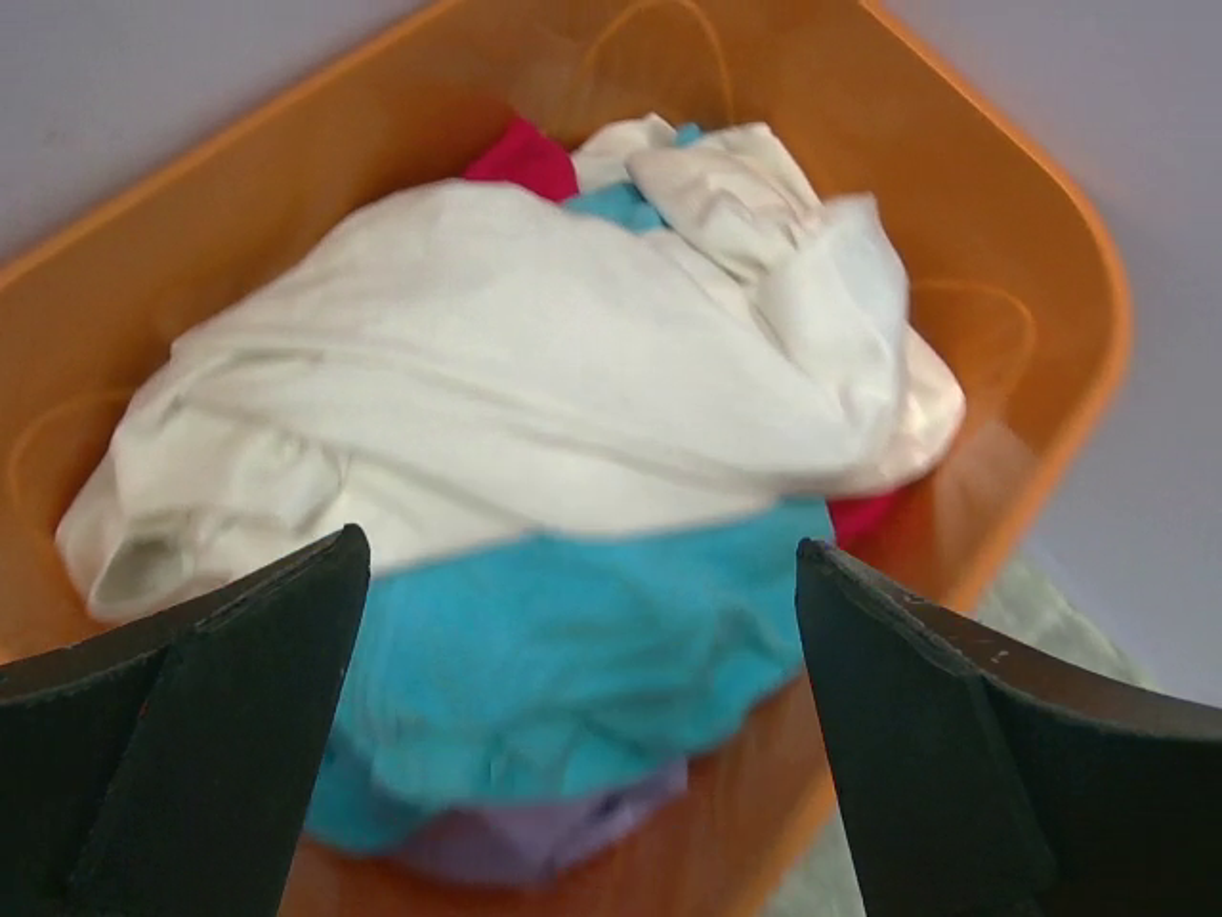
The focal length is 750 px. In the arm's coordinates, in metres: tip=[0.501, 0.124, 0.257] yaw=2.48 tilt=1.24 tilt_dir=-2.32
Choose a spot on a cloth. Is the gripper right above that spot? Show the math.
Cloth: pixel (520, 845)
Spot straight below the gripper: (513, 621)
Error right in the image ≈ 0.006 m
Error up in the image ≈ -0.066 m
Image right, in the arm's axes = (cos(yaw), sin(yaw)) = (cos(2.48), sin(2.48)) = (-0.789, 0.614)
Image up, in the arm's axes = (-sin(yaw), cos(yaw)) = (-0.614, -0.789)
Move = error right × image right + error up × image up = 0.006 × (-0.789, 0.614) + (-0.066) × (-0.614, -0.789) = (0.036, 0.056) m
Target = tip + move = (0.501, 0.124) + (0.036, 0.056) = (0.537, 0.180) m
Distance to move = √(0.036² + 0.056²) = 0.067 m
Lined up (within 0.02 m)? 0.067 ≥ 0.02, so no
